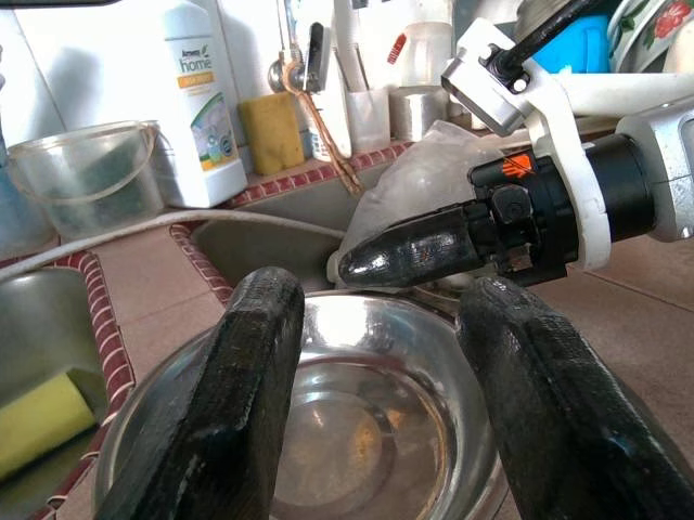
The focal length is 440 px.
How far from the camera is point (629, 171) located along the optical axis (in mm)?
176

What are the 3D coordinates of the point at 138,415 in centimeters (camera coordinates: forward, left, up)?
(17.6, 8.5, -6.4)

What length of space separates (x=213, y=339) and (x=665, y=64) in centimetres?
52.6

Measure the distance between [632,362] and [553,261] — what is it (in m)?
0.06

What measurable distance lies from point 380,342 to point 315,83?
1.270 ft

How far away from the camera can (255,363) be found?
0.211ft

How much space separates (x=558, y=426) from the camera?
0.198ft

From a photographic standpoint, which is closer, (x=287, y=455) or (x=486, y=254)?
(x=287, y=455)

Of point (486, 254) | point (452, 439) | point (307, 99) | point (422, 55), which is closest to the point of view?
point (452, 439)

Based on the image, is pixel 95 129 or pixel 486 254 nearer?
pixel 486 254

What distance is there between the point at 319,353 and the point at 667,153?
0.561 ft

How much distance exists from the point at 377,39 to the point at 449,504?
2.019ft

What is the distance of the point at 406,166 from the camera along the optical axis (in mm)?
546

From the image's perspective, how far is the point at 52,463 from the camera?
0.40 m

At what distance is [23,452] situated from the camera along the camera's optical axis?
384 millimetres

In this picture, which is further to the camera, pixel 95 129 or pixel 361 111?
pixel 361 111

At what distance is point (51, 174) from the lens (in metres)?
0.38

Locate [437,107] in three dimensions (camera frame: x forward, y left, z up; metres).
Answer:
(0.613, -0.123, 0.210)

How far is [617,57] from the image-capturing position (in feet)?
1.69

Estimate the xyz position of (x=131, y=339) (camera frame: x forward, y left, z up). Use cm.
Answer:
(26.3, 13.1, -5.0)

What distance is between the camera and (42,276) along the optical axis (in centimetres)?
40.3

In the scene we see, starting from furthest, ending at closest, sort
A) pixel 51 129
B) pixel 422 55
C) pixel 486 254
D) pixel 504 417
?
pixel 422 55 → pixel 51 129 → pixel 486 254 → pixel 504 417

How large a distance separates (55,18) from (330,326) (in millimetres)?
441
